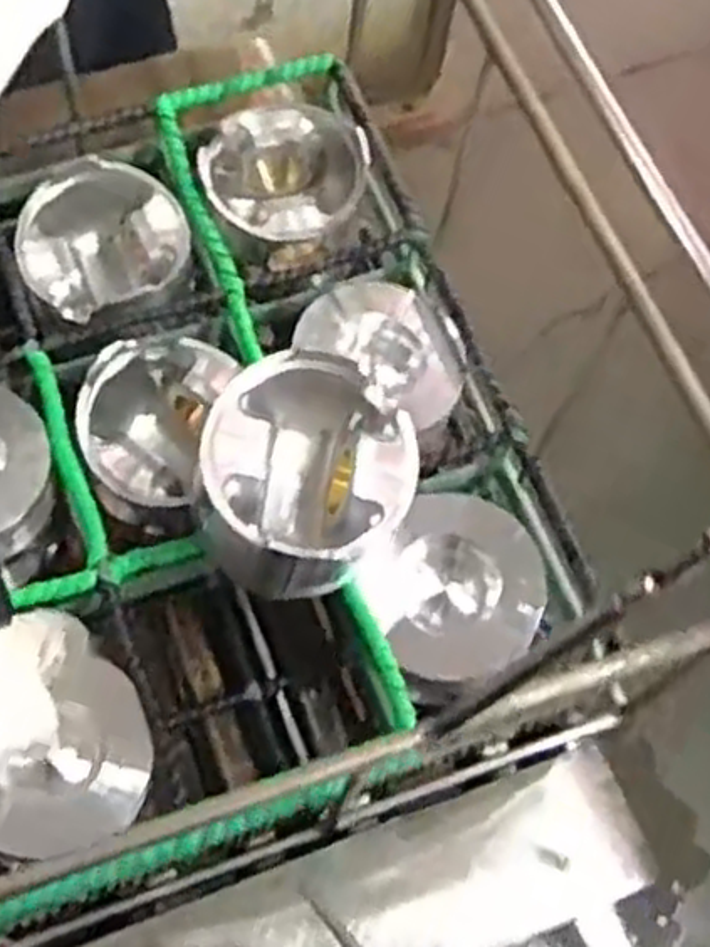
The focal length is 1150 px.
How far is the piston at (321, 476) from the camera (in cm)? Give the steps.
Edges: (308, 351), (308, 598)
True size ≈ 13.5 cm
Size in pixels = 598 - 351 = 247 px
Distance = focal length · true size / size in pixels = 1150 · 13.5 / 247 = 62.9 cm
